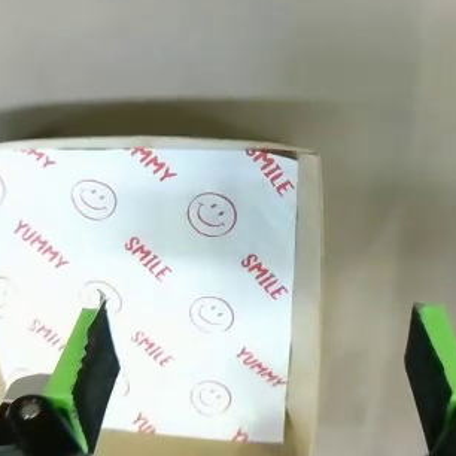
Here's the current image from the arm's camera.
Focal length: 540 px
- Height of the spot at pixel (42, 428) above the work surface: 113 mm.
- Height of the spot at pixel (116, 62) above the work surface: 0 mm.
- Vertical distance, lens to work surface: 180 mm.
